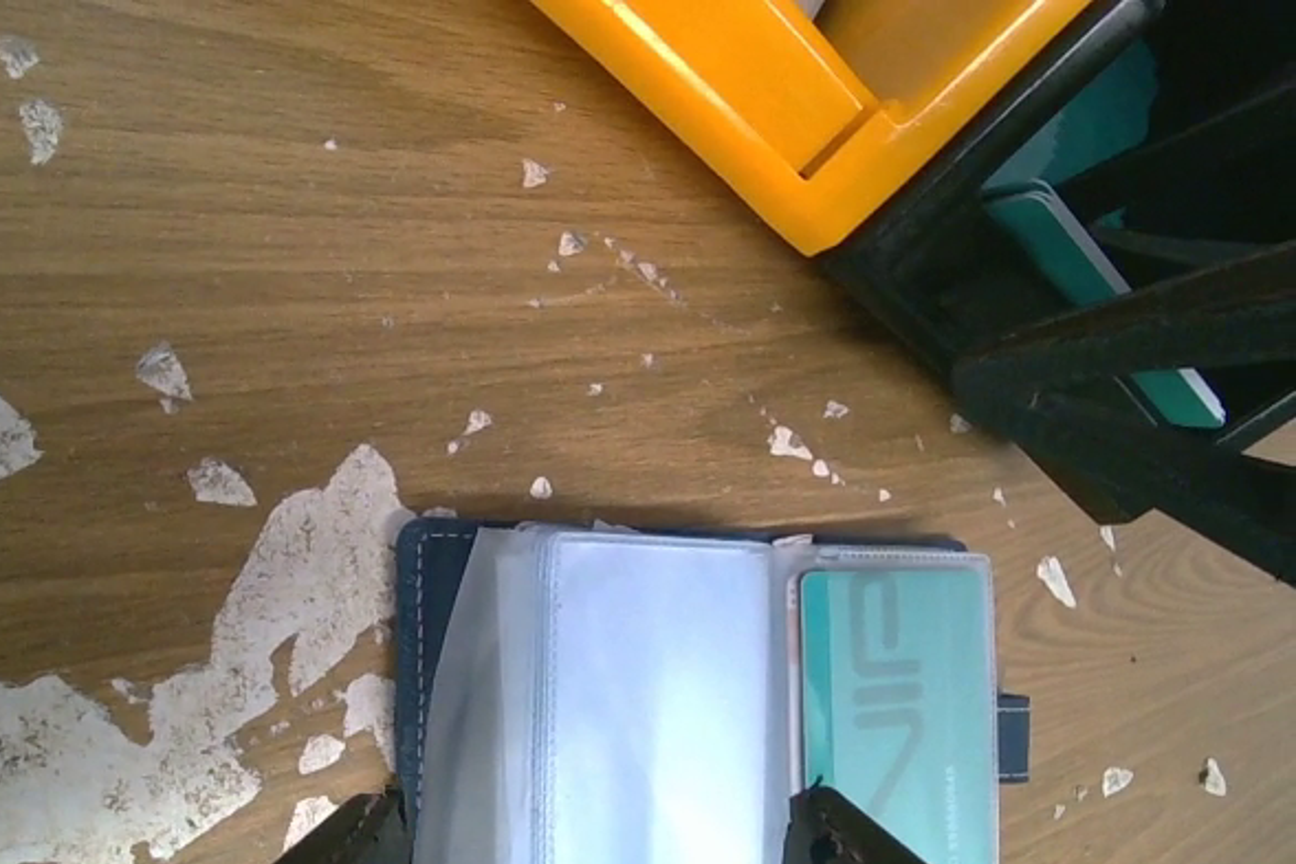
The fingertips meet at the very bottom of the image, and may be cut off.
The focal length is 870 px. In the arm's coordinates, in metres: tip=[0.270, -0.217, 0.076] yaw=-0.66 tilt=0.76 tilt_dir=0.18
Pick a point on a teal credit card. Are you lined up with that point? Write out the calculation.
Teal credit card: at (896, 638)
Where the gripper would land if it went straight down: (405, 769)
Offset right in the picture: about 0.114 m
Offset up in the picture: about 0.019 m
Picture right, in the arm's axes = (cos(yaw), sin(yaw)) = (cos(-0.66), sin(-0.66)) = (0.790, -0.613)
Picture up, in the arm's axes = (-sin(yaw), cos(yaw)) = (0.613, 0.790)
Move = offset right * picture right + offset up * picture up = 0.114 * (0.790, -0.613) + 0.019 * (0.613, 0.790) = (0.102, -0.055) m
Target = tip + move = (0.270, -0.217) + (0.102, -0.055) = (0.372, -0.272) m
Distance to move = sqrt(0.102^2 + (-0.055)^2) = 0.116 m
Lined up (within 0.02 m)? 0.116 >= 0.02, so no
